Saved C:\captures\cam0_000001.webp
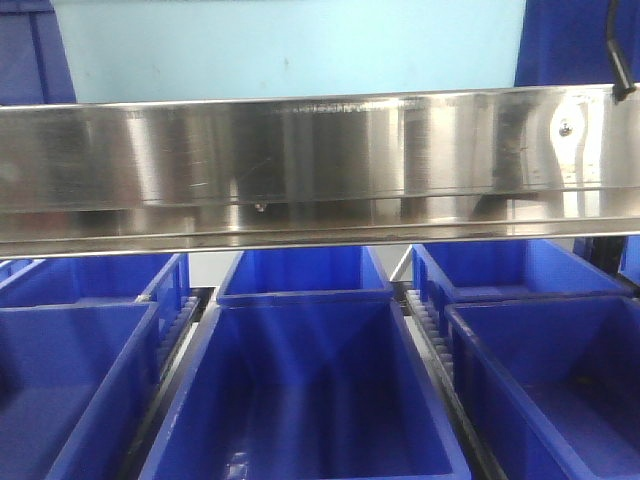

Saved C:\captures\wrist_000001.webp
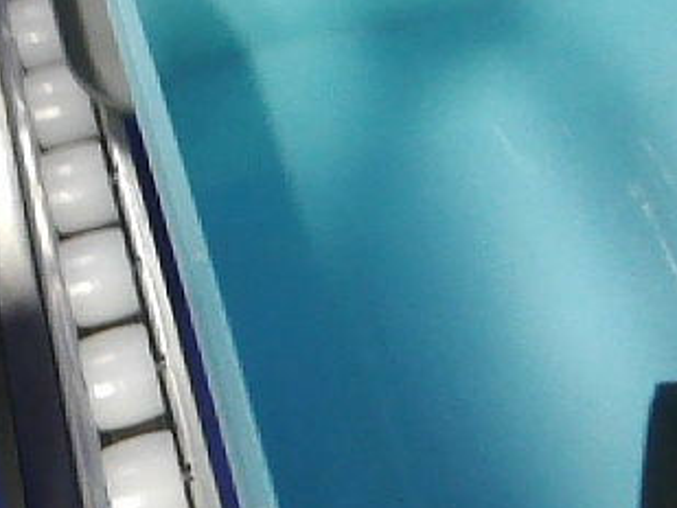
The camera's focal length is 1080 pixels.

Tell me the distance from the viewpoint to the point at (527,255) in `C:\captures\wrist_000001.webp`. 328mm.
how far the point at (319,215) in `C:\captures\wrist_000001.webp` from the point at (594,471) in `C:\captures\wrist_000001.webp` 109mm.
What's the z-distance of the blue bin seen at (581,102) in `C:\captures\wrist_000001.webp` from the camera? 359mm.
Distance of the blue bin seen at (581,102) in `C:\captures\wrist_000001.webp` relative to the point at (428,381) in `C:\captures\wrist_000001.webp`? 111mm.
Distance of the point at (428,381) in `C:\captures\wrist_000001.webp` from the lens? 315mm.
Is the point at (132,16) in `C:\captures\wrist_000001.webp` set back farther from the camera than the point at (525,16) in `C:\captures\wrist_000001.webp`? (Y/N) N.
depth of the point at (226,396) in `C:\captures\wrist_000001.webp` 211mm.
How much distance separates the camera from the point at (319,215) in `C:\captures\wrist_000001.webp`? 339mm.
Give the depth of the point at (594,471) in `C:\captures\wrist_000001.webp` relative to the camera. 326mm.
